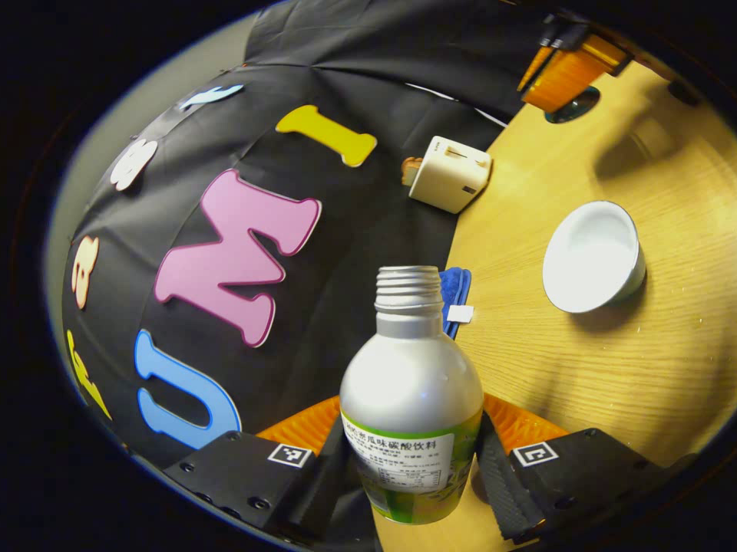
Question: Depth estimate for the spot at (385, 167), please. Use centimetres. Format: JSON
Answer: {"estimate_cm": 56}

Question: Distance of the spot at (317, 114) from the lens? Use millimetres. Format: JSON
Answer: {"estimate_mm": 535}

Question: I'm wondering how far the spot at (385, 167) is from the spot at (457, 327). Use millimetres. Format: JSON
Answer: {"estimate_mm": 458}

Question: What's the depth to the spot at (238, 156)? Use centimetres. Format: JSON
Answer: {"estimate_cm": 46}

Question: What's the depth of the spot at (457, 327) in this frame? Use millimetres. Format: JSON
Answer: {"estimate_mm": 420}

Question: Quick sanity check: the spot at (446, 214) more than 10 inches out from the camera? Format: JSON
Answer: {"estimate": true}

